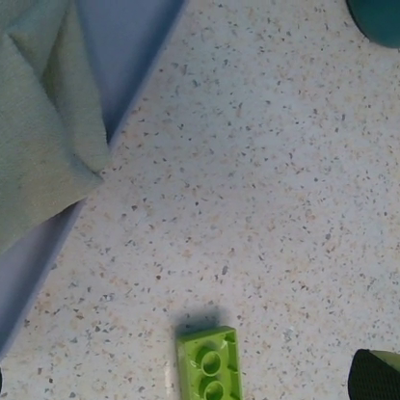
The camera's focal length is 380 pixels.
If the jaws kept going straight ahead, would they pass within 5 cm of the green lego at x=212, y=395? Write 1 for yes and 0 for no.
0

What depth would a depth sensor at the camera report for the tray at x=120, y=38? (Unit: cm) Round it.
18 cm

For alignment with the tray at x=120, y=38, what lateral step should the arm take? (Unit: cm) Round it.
left by 3 cm

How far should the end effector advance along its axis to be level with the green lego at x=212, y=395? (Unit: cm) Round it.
7 cm

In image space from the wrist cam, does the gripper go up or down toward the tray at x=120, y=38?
up

